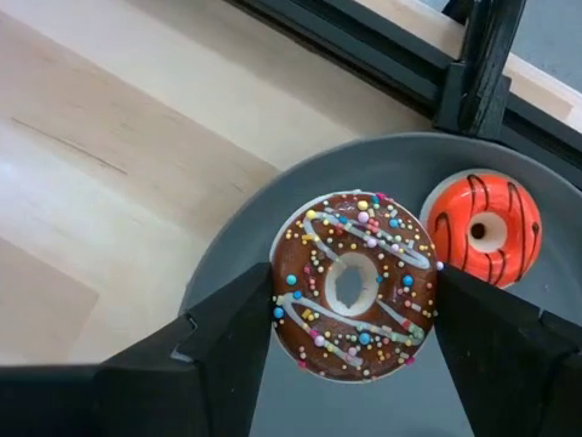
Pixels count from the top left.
* **estimated depth of pixel (100, 86) (cm):** 18.0
* **sensor-to-pixel (117, 108) distance (cm):** 17.9
* **viewer distance to pixel (114, 102) (cm):** 17.9
